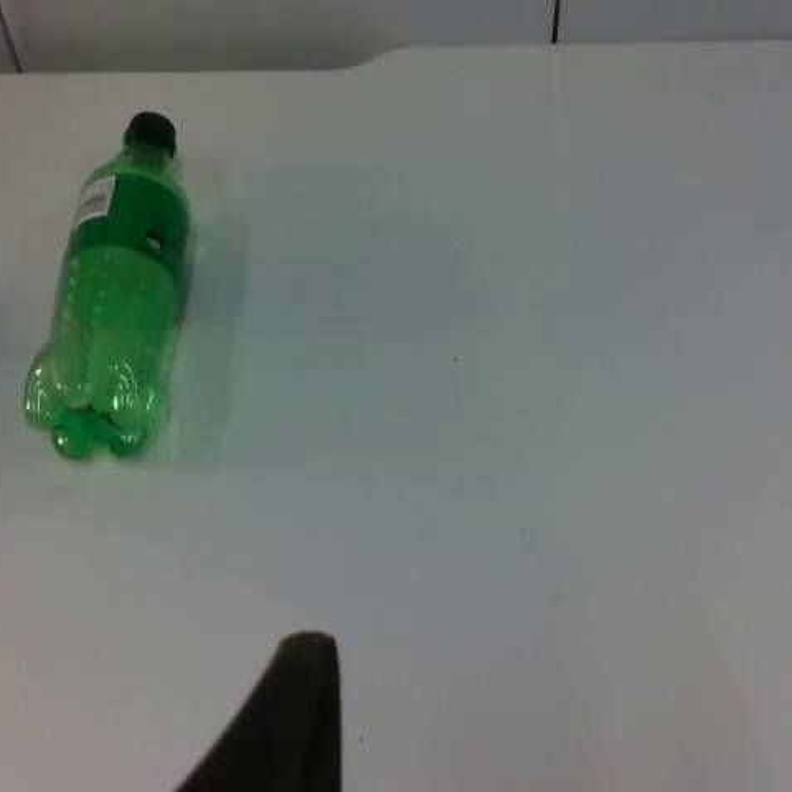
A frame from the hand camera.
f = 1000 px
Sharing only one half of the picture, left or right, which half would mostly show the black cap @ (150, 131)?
left
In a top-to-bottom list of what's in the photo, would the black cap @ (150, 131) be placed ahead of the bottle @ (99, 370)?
yes
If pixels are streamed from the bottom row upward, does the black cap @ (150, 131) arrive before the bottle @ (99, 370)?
no
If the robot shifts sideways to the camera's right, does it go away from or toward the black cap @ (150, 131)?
away from
